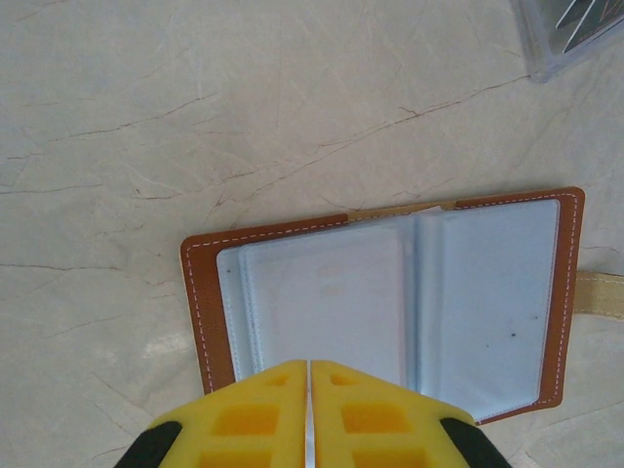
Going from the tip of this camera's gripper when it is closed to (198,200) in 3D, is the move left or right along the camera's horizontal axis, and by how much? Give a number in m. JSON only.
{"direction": "left", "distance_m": 0.036}

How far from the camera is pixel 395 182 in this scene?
141 mm

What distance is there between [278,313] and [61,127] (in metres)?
0.087

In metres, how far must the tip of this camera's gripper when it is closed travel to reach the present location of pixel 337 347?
0.048

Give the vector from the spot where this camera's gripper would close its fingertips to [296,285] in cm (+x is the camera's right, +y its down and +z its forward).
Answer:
(-0.4, -1.8, 3.7)

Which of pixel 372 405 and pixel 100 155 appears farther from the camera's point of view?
pixel 100 155

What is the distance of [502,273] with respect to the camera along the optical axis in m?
0.152

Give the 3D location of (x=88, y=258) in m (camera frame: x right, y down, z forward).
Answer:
(-0.069, 0.007, 0.120)

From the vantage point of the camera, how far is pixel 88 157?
113 mm

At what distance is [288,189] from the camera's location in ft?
0.430

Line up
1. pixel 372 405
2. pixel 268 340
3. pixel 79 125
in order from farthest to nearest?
pixel 268 340, pixel 79 125, pixel 372 405

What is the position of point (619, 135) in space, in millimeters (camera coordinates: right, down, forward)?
(134, -43, 162)

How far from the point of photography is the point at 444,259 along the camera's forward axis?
14.2cm

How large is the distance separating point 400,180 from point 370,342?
2.39 inches

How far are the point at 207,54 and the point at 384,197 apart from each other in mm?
76

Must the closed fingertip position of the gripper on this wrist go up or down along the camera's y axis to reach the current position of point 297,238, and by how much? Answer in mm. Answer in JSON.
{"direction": "up", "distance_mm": 34}

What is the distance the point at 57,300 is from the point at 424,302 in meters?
0.126

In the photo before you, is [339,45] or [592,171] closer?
[339,45]

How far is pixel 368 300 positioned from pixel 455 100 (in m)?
0.080

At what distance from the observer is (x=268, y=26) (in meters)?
0.117

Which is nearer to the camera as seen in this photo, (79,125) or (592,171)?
(79,125)

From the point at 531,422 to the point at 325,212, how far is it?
15.9 cm

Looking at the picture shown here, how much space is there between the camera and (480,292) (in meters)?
0.150

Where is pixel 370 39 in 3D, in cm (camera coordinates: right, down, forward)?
(2.1, -6.5, 12.6)

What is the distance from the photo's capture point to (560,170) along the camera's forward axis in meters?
0.159

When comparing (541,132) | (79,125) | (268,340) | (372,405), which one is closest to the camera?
(372,405)

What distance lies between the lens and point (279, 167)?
129 mm
